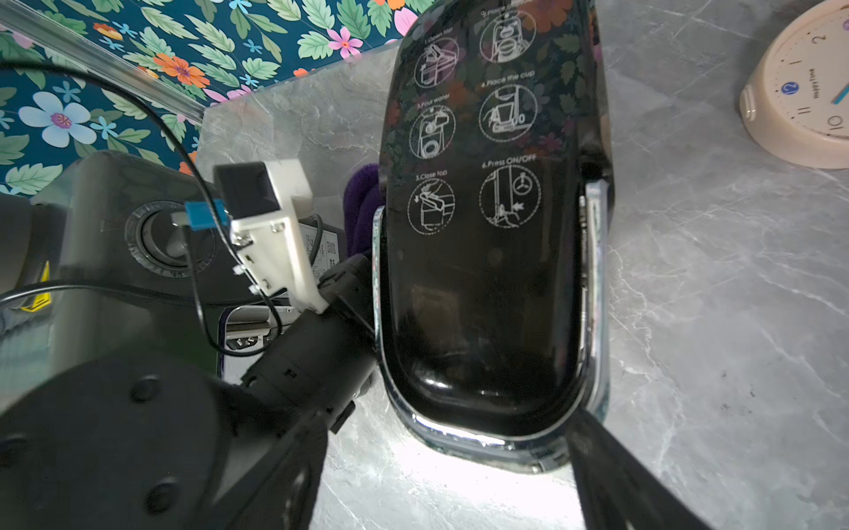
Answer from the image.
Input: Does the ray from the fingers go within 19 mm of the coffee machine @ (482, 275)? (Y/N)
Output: N
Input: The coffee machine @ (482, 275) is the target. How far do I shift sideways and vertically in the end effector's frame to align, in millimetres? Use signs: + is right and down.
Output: [16, -32]
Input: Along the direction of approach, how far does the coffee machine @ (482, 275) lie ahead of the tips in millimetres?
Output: 35
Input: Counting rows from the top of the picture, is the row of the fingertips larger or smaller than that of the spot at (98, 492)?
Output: smaller
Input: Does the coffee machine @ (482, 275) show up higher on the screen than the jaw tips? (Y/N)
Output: Y
